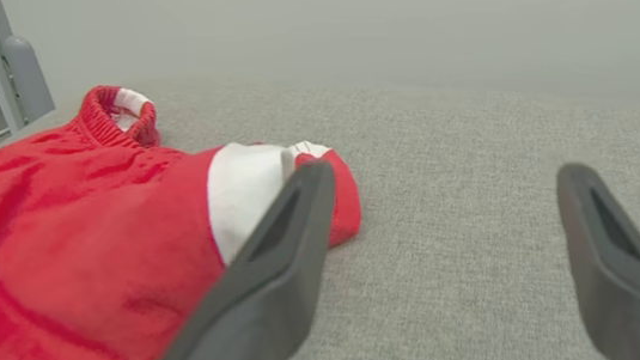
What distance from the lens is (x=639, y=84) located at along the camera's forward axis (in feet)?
2.09

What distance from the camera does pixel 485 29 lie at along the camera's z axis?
67.0cm

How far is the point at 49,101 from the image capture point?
97.3cm

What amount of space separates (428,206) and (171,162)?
0.398 ft

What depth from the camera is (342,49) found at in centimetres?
75.4

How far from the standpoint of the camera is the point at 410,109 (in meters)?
0.40

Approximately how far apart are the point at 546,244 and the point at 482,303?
4.7 centimetres

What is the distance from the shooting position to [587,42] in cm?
63.2

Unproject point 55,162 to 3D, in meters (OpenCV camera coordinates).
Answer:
(-0.119, -0.009, 0.306)

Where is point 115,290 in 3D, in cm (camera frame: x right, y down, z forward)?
(-6.4, 3.5, 21.1)

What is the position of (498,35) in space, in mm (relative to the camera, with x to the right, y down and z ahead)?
(211, -173, 667)

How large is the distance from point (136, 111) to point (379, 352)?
0.769 ft

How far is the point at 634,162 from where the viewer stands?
11.98 inches

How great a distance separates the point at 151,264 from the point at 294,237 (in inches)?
5.02

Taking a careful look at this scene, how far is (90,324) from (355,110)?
0.23m

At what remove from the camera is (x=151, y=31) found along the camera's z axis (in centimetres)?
83.7

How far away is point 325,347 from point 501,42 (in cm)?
53.9

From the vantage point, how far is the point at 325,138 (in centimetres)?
36.7
